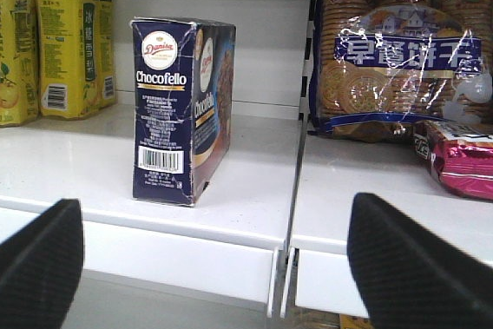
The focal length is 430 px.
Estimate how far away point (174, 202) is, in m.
0.287
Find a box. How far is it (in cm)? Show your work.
Location: (183, 55)
Edges: (177, 204), (183, 18)
Apparent size = √((183 - 177)² + (204 - 18)²) = 186 px
Physical size ≈ 12.0 cm
Distance from the camera = focal length · physical size / apparent size = 430 · 12.0 / 186 = 27.7 cm
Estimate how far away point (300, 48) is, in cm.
55.4
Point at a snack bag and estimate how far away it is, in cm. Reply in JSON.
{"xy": [403, 36], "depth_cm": 44.2}
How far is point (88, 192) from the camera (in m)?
0.304
